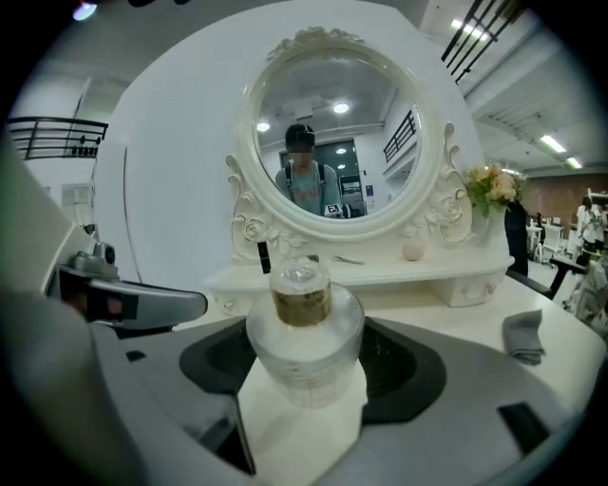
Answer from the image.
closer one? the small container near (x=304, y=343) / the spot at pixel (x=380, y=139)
small container near (x=304, y=343)
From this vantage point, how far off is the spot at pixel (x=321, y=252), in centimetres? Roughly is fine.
35
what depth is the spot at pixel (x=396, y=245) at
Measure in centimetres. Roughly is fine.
30
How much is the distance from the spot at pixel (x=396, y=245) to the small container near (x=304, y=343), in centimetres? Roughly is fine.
33
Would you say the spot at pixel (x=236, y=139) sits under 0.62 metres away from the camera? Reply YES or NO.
YES.
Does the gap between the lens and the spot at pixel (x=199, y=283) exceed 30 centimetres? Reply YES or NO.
YES.
